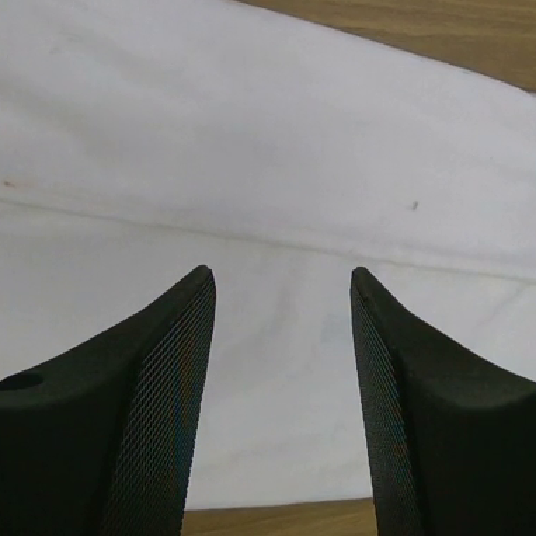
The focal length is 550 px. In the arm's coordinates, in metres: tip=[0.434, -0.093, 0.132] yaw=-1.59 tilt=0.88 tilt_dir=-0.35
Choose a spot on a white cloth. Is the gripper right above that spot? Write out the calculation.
White cloth: pixel (119, 128)
Spot straight below the gripper: (199, 235)
Gap right in the picture ~ -0.035 m
Gap up in the picture ~ 0.048 m
Picture right, in the arm's axes = (cos(yaw), sin(yaw)) = (cos(-1.59), sin(-1.59)) = (-0.019, -1.000)
Picture up, in the arm's axes = (-sin(yaw), cos(yaw)) = (1.000, -0.019)
Move = gap right * picture right + gap up * picture up = -0.035 * (-0.019, -1.000) + 0.048 * (1.000, -0.019) = (0.049, 0.034) m
New position = tip + move = (0.434, -0.093) + (0.049, 0.034) = (0.483, -0.059) m
Length of the move = sqrt(0.049**2 + 0.034**2) = 0.060 m
Lined up (within 0.02 m)? 0.060 >= 0.02, so no
